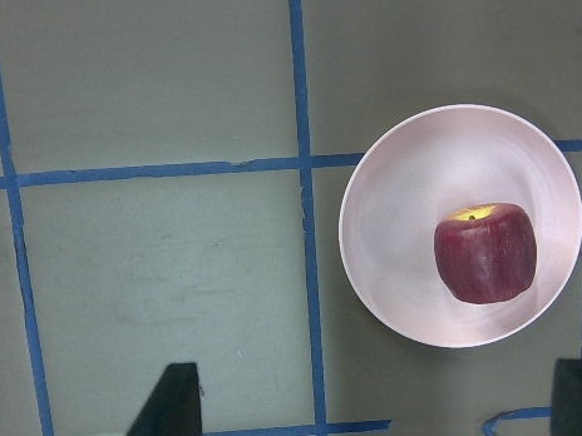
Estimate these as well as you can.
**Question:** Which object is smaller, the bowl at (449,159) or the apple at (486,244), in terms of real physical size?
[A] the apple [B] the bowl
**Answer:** [A] the apple

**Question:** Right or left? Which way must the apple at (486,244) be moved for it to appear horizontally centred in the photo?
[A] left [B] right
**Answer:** [A] left

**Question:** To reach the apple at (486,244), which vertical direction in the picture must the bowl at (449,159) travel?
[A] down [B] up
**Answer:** [A] down

